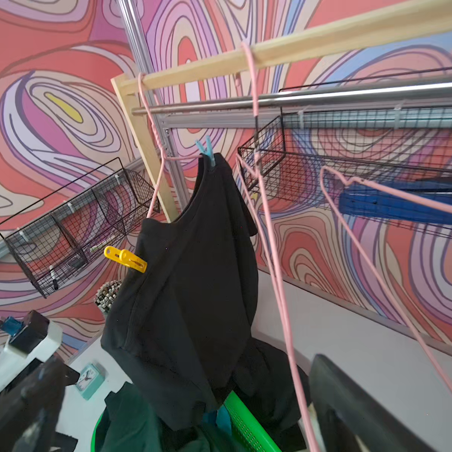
Ignoring left-right and up-down, how far ahead of the fingers along the approach axis is the yellow clothespin @ x=122, y=256 in cm? Answer in JSON.
Answer: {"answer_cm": 17.2}
If the gripper were to line up with the yellow clothespin @ x=122, y=256, would it shift left or right? Answer in JSON.
Answer: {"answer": "left"}
